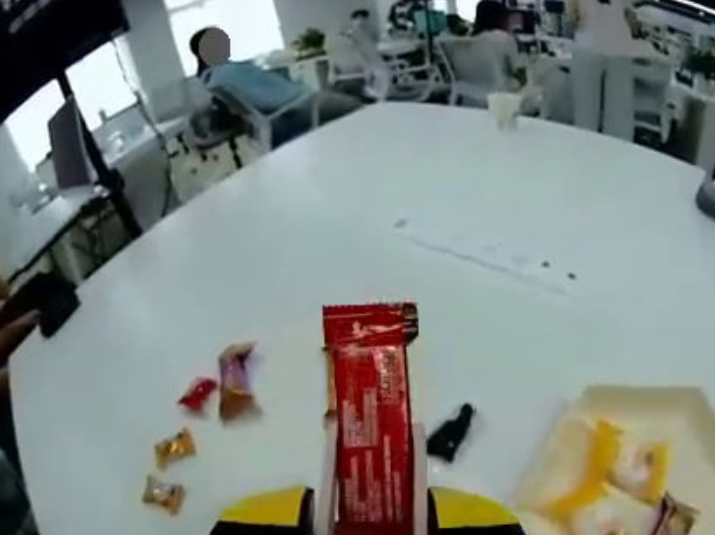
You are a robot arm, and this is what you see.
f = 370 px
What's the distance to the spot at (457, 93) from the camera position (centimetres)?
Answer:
I'd estimate 198.0 centimetres.
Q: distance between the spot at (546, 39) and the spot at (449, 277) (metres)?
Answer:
Around 2.899 metres, point to point.
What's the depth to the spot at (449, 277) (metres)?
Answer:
0.393 metres.
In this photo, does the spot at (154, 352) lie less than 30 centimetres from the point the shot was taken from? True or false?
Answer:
False
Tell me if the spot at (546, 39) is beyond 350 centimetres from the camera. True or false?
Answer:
False
